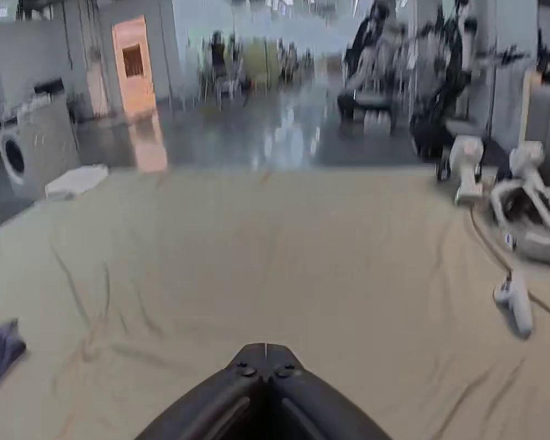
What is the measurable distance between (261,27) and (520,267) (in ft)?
24.166

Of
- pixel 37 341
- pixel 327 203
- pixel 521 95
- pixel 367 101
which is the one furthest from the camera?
pixel 367 101

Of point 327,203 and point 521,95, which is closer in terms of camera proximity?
point 327,203

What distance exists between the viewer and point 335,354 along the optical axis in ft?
1.444

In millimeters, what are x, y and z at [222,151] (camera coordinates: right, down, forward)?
(-574, -743, 3293)

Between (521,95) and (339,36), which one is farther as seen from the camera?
(339,36)

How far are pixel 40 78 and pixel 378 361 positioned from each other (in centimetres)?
831.8

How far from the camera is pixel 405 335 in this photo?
18.00 inches

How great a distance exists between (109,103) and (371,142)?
21.524 feet

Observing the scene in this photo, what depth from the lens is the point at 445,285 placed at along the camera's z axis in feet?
1.784

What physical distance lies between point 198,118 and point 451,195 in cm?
498.8

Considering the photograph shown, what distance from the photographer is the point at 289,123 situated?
13.849ft

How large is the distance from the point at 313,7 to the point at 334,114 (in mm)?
3534

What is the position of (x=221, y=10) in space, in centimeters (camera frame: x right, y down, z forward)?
(-121.7, -483.3, 606.7)

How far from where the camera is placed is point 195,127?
4511 millimetres

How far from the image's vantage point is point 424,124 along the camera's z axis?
2.402 metres

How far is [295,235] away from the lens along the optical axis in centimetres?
74.1

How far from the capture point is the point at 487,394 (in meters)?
0.332

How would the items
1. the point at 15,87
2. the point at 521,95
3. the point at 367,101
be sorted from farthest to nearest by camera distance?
the point at 15,87 → the point at 367,101 → the point at 521,95

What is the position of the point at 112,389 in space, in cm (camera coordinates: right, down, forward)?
(-24.3, 25.9, 38.4)

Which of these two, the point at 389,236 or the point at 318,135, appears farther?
the point at 318,135

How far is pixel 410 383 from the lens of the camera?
0.378 metres

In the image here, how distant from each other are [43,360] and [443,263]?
809 millimetres
